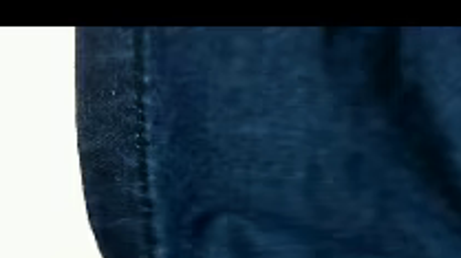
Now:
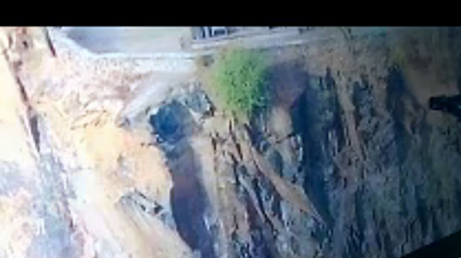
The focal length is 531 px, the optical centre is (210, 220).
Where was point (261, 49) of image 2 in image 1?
out of view
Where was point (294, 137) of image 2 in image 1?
out of view
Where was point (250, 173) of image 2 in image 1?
out of view
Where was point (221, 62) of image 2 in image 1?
out of view
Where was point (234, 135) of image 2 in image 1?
out of view
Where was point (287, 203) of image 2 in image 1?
out of view
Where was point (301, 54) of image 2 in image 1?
out of view
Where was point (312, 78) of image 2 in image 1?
out of view
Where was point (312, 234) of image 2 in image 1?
out of view
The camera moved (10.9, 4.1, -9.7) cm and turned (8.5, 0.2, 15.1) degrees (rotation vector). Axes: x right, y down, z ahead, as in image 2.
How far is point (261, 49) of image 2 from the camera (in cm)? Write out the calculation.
Same point in image 1: out of view, so can't triangulate
Estimated depth ≈ 36.3 cm
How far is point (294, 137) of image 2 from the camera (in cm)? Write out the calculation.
Same point in image 1: out of view, so can't triangulate
Estimated depth ≈ 38.1 cm
